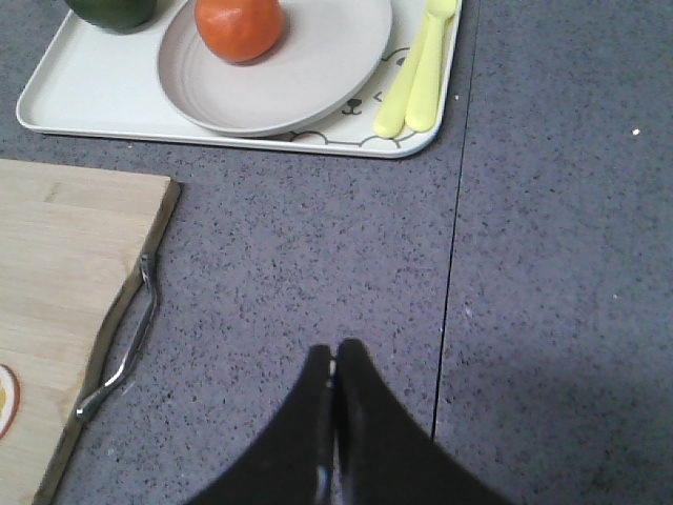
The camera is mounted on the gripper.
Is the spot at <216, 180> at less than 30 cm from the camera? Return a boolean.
false
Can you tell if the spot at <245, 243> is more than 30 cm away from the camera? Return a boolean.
true
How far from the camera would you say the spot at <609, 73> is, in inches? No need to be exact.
I'd say 15 in.
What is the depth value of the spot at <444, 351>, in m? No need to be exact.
Around 0.31 m.
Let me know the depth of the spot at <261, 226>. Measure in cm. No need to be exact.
It's about 38 cm away.
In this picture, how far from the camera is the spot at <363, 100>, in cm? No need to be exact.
That's 41 cm.
